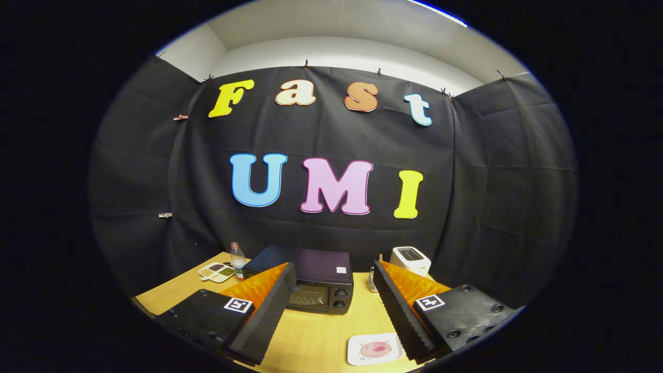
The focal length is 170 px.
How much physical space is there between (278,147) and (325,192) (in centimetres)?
37.5

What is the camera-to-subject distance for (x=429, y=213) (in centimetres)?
93.1

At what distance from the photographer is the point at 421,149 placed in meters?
0.908

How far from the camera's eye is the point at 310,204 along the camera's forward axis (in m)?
0.862

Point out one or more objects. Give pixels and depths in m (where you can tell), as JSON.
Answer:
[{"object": "small white plate", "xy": [358, 357]}, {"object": "bottle", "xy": [238, 260], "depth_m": 0.519}, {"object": "oven", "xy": [317, 288], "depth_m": 0.400}, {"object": "white toaster", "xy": [410, 259], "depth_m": 0.596}, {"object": "snack tray", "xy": [220, 273], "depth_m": 0.561}]

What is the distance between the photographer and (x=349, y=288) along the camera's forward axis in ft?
1.303

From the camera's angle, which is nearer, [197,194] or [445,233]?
[197,194]

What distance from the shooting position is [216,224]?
0.806 m

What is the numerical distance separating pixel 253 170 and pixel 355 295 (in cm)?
84.3

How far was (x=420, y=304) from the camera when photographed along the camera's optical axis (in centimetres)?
6.1

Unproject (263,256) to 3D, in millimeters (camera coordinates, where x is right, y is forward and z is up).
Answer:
(-255, 518, -255)

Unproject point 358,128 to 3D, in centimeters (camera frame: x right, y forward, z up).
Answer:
(12.6, 87.7, 41.5)

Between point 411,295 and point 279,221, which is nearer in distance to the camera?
point 411,295

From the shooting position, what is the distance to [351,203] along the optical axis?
88.3 centimetres

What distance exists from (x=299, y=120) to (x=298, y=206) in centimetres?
54.0

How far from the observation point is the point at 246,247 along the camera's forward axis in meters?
0.831

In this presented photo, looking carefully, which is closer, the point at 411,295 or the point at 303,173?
the point at 411,295

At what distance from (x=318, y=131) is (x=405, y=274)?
886mm
